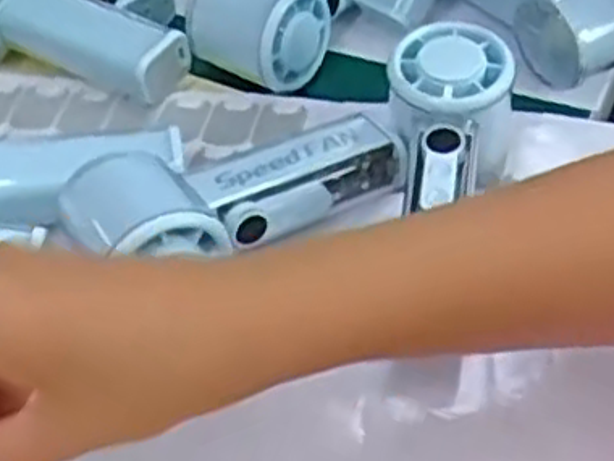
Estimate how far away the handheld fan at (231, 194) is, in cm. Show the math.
Endpoints: (56, 222), (404, 165)
True size ≈ 15.9 cm
Size in pixels = √((404 − 56)² + (222 − 165)²) = 353 px
Focal length ≈ 980 px
Depth = focal length × true size ÷ size in pixels = 980 × 15.9 ÷ 353 = 44.1 cm
